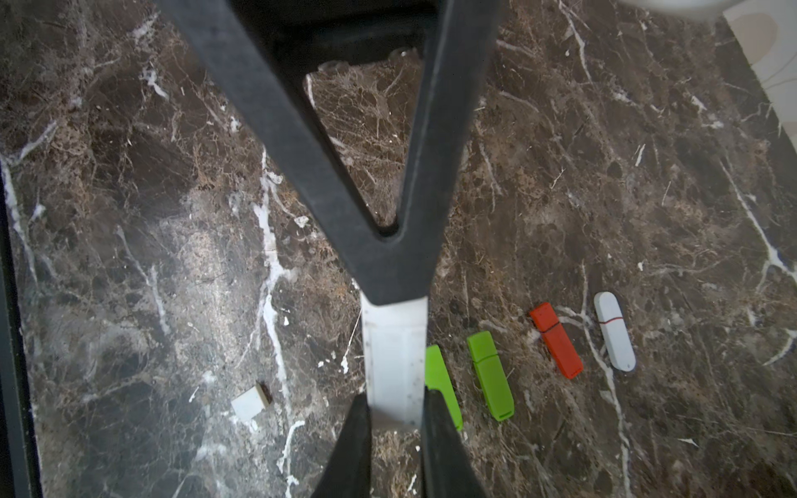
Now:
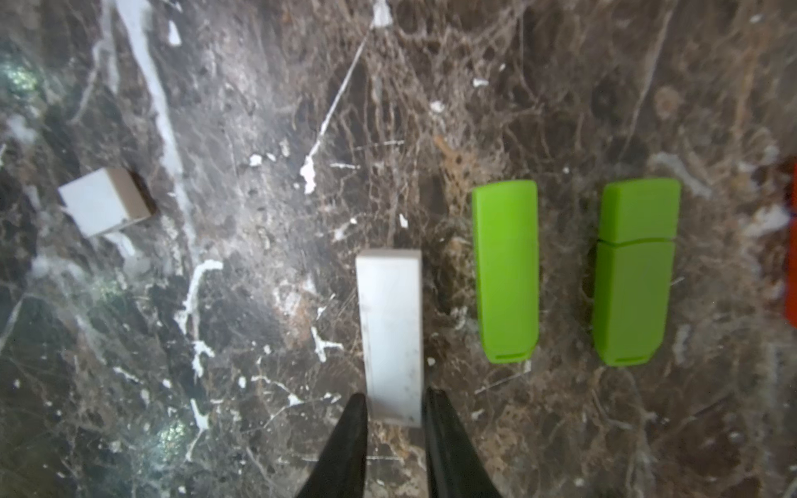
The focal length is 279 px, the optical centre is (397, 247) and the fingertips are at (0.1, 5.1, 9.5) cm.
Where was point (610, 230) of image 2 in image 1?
[473, 356]
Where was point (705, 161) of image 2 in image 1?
[499, 319]
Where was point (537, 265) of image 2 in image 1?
[449, 380]
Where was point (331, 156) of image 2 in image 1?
[354, 354]
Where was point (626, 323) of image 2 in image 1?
[495, 396]
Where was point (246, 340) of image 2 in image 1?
[317, 465]
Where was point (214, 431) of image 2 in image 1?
out of view
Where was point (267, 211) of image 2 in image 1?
[327, 386]
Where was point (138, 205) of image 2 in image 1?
[265, 400]
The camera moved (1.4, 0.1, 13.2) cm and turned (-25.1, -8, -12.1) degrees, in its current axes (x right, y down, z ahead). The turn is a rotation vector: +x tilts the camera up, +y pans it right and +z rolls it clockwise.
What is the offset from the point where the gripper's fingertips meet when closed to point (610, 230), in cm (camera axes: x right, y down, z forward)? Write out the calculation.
Same point in image 1: (473, 356)
Lens distortion: small
Corrected for the turn = (473, 356) rotated by (25.1, 8, 12.1) degrees = (498, 248)
Shift in x = 498 - 610 = -112 px
Pixels from centre = 498 - 397 = 101 px
Depth = (focal length * move right - pixels from centre * move ahead) / shift = (279 * 1.4 - 101 * 13.2) / (-112) = (390.6 - 1333.2) / (-112) = -942.6 / (-112) = 8.4 cm
Right of the camera = (x - centre x) * depth / focal length = (610 - 397) * 8.4 / 279 = 6.4 cm
Down from the camera = (y - centre y) * depth / focal length = (230 - 247) * 8.4 / 279 = -0.5 cm
Offset = (right, down, depth) - fingertips = (6.4, -0.5, 8.4) - (0.1, 5.1, 9.5) = (6.3, -5.6, -1.1) cm
Between the fingers? no
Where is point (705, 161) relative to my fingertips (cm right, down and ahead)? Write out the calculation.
Same point in image 1: (499, 319)
Lens distortion: small
Corrected for the turn = (499, 319) rotated by (25.1, 8, 12.1) degrees = (537, 221)
Shift in x = 537 - 705 = -168 px
Pixels from centre = 537 - 397 = 140 px
Depth = (focal length * move right - pixels from centre * move ahead) / shift = (279 * 1.4 - 140 * 13.2) / (-168) = (390.6 - 1848) / (-168) = -1457.4 / (-168) = 8.7 cm
Right of the camera ≈ 9.6 cm
Down from the camera ≈ -2.5 cm
Offset = (right, down, depth) - fingertips = (9.6, -2.5, 8.7) - (0.1, 5.1, 9.5) = (9.5, -7.6, -0.8) cm
Between the fingers? no
